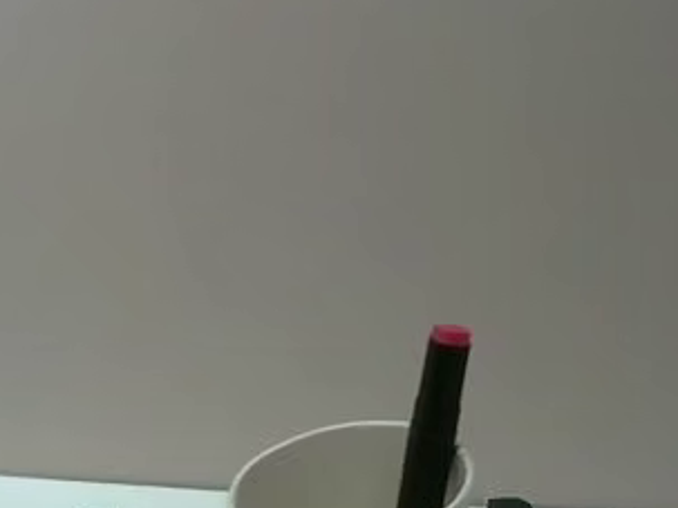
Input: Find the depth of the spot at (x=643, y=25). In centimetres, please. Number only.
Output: 38.3
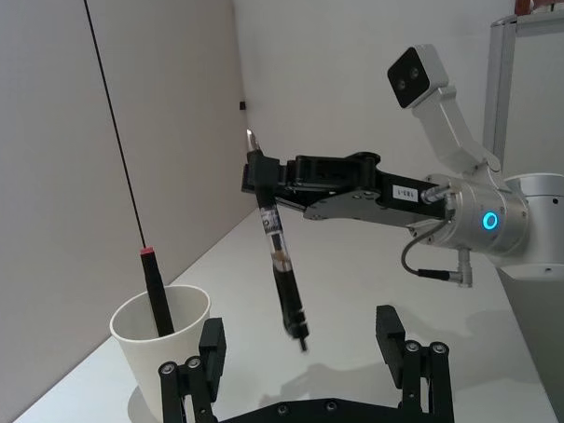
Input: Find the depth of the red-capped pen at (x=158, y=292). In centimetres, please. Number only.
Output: 35.3
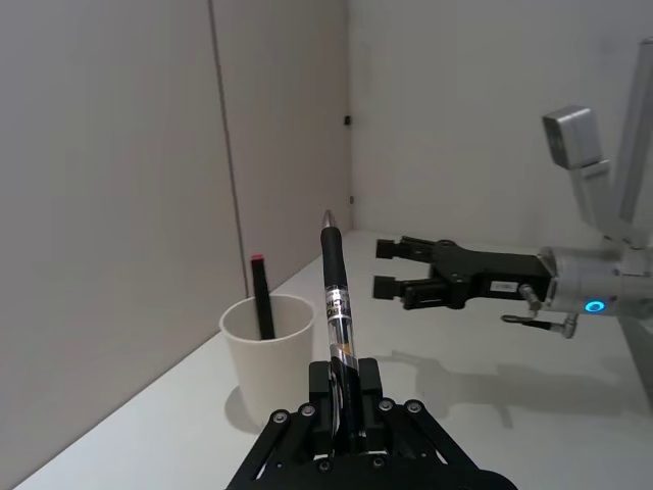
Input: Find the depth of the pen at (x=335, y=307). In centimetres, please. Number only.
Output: 17.5
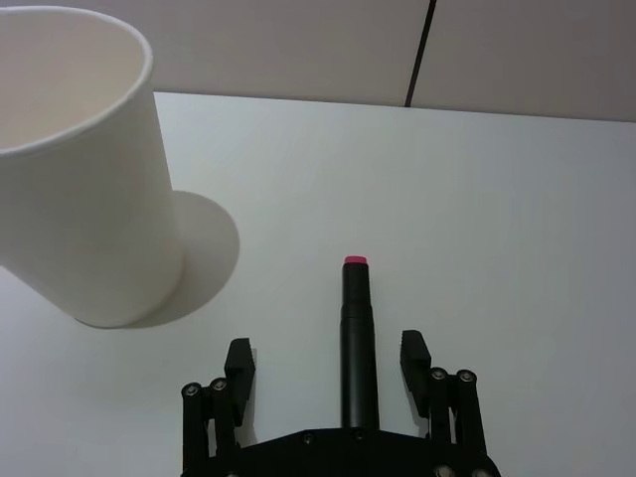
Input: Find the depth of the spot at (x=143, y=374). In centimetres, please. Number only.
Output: 19.5
